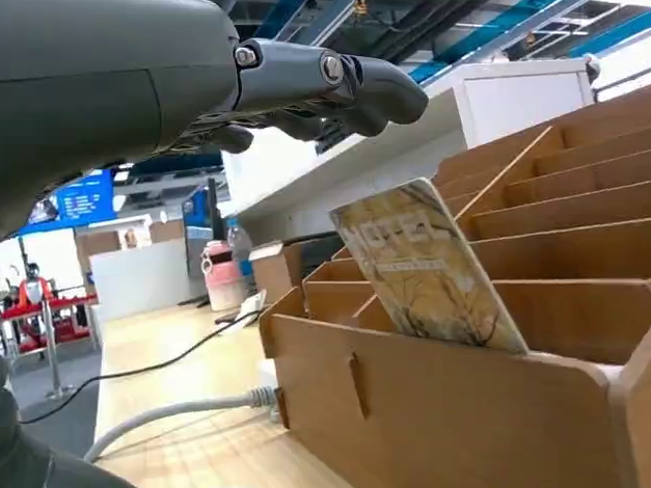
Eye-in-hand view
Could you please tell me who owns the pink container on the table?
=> I can't tell from the photo.
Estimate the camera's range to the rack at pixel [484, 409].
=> roughly 10.4cm
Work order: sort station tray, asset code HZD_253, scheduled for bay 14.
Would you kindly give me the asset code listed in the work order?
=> HZD_253
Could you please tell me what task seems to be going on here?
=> A robotic hand seems to be placing a card into, or taking it from, a brown compartmented organizer.
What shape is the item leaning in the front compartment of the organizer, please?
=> Rectangular, with rounded corners
